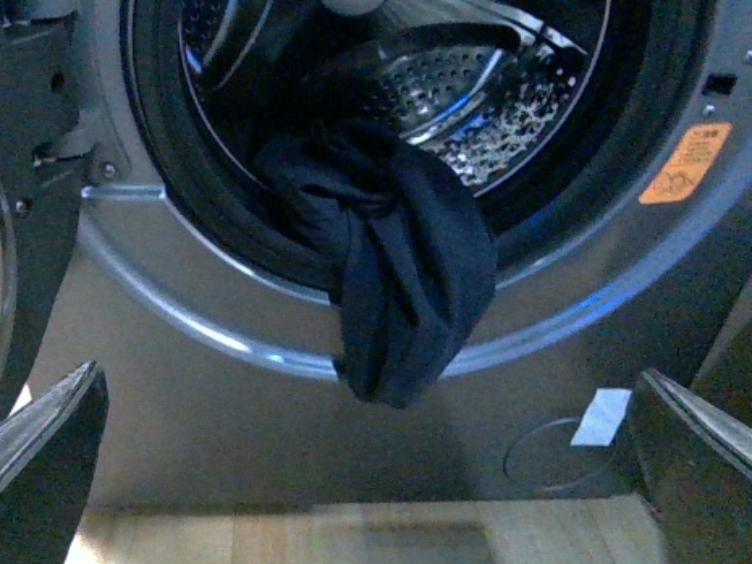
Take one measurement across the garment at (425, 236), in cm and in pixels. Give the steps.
Actual size ≈ 12.8 cm
Opposite edges: (334, 274), (481, 213)
Size in the image = √((481 - 334)² + (274 - 213)²) = 159 px
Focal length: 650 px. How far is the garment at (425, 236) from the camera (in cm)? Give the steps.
Depth = focal length × actual size / size in the image = 650 × 12.8 / 159 = 52.3 cm
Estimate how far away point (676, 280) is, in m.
0.494
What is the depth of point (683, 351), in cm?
53.2
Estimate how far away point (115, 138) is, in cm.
40.7
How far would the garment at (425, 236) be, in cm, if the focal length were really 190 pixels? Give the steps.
Depth = focal length × actual size / size in the image = 190 × 12.8 / 159 = 15.3 cm
